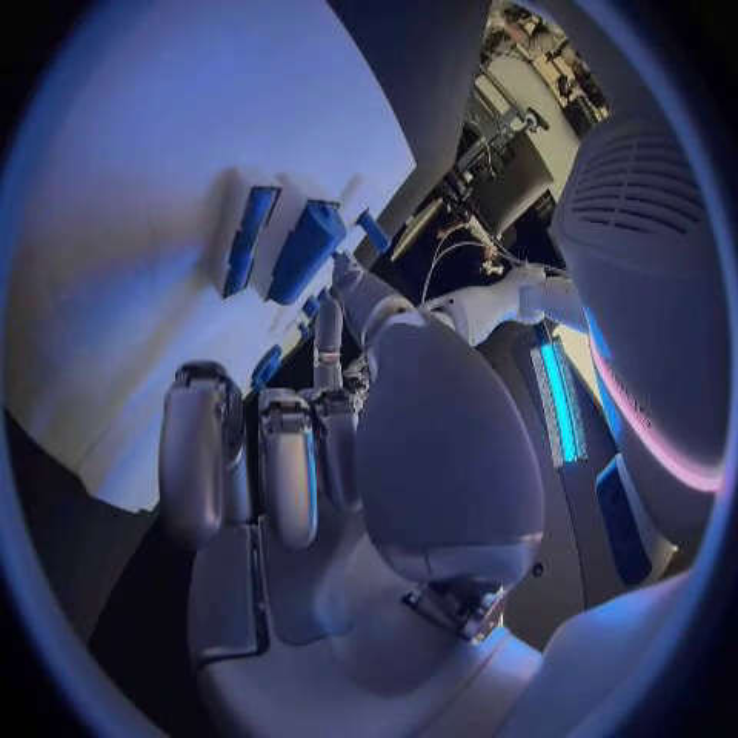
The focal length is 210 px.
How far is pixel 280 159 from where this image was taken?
0.248 feet

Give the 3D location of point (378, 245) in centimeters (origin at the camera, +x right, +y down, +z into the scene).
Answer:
(1.7, -10.8, 21.1)

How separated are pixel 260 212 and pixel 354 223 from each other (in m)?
0.169

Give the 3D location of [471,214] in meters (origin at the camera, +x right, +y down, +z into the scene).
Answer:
(0.402, -0.461, 0.629)

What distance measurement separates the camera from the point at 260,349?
9.91 inches

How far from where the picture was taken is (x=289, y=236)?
0.340 feet

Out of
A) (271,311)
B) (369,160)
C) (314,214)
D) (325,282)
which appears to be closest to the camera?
(314,214)

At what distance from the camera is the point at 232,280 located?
0.311 feet

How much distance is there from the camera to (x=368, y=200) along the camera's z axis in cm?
20.3

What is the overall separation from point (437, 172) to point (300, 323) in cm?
44.0

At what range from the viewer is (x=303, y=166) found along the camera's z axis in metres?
0.092

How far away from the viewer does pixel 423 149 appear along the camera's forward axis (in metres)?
0.215

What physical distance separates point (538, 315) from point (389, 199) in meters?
0.427

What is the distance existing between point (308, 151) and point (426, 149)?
24.1cm

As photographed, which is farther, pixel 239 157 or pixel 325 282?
pixel 325 282

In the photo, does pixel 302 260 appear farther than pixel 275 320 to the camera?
No

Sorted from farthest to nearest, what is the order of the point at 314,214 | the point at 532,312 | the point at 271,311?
the point at 532,312
the point at 271,311
the point at 314,214

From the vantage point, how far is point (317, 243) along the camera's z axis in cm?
10.7

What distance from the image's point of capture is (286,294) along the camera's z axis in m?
0.130

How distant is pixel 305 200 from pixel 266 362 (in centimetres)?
23.8

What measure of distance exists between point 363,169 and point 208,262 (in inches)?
5.40

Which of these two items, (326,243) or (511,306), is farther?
(511,306)

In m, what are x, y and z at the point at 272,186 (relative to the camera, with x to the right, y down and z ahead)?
(-0.041, -0.065, 0.073)
